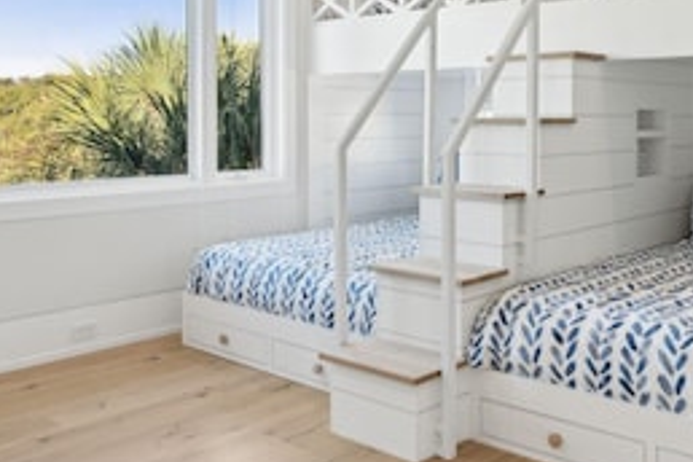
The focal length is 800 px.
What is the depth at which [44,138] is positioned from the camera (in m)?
4.37

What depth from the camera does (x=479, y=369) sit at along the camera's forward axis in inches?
114

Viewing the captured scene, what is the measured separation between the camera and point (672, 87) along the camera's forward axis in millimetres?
3958

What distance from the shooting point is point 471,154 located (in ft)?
11.2

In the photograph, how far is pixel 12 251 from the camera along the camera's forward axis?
419 cm

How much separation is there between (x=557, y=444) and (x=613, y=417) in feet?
0.83

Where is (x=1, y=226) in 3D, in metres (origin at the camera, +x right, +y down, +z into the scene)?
(-1.52, -0.05, 4.15)

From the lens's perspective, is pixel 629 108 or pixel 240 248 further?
pixel 240 248

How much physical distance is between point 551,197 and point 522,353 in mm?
739

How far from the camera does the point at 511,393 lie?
2.82m

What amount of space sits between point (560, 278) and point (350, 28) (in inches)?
90.1

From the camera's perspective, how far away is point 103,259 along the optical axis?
14.6 ft

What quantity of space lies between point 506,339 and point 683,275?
0.86 meters

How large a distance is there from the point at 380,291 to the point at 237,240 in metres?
1.79

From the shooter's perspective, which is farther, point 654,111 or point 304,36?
point 304,36

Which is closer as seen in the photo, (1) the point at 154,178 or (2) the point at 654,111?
(2) the point at 654,111

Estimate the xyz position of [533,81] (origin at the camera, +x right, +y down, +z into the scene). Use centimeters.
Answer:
(75, -60, 311)

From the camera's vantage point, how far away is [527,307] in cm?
282

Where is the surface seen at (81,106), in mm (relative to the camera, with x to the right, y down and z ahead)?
(-1298, -667, 4463)

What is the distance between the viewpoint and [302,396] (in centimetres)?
360

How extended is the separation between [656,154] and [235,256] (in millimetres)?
2198
